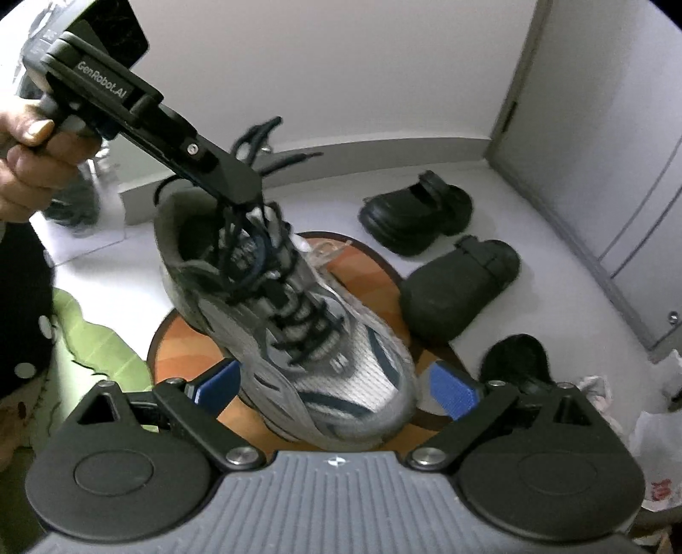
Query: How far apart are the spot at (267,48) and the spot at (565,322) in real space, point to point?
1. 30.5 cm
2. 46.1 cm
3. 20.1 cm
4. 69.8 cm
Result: 4
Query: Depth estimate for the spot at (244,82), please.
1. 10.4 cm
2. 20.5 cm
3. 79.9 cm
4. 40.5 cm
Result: 4
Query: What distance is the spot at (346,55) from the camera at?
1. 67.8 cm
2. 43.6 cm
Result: 2
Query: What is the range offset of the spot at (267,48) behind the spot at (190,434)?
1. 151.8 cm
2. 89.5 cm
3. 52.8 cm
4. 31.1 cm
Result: 4
